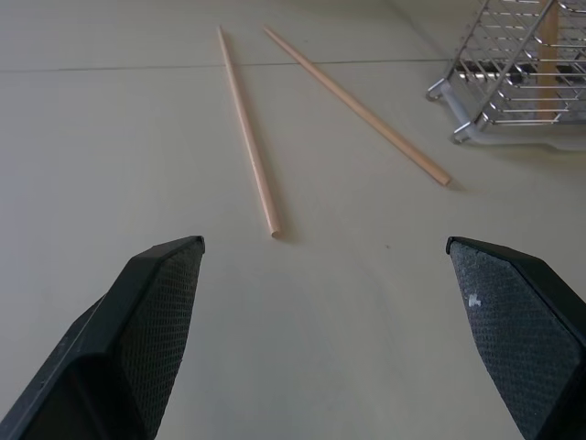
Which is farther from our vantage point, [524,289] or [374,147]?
[374,147]

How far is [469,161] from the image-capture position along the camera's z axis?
0.28 metres

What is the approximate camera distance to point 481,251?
3.38 inches

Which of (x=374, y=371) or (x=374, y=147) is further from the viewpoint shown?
(x=374, y=147)

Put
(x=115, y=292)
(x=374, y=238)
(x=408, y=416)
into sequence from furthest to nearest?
(x=374, y=238) → (x=408, y=416) → (x=115, y=292)

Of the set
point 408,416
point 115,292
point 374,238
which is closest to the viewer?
point 115,292

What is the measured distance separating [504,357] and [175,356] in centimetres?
7.1

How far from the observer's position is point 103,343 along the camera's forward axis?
5.7 centimetres

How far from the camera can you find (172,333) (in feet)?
0.26

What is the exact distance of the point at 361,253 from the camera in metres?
0.22

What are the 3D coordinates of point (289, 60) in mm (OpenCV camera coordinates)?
(-3, -147, 329)

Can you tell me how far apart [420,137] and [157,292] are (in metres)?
0.27

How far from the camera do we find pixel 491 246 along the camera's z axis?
3.54 inches

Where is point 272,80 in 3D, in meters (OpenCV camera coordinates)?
(-0.018, -0.121, 0.309)

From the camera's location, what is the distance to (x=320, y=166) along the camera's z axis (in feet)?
0.84

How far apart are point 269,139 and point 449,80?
6.86 inches

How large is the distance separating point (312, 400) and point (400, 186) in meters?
0.16

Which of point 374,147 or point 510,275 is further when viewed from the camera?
point 374,147

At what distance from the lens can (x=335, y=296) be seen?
0.642 ft

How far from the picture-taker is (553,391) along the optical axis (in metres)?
0.06

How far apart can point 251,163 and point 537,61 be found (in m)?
0.23

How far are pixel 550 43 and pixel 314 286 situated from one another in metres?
0.24

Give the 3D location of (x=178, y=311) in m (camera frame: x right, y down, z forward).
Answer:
(-0.026, 0.020, 0.082)
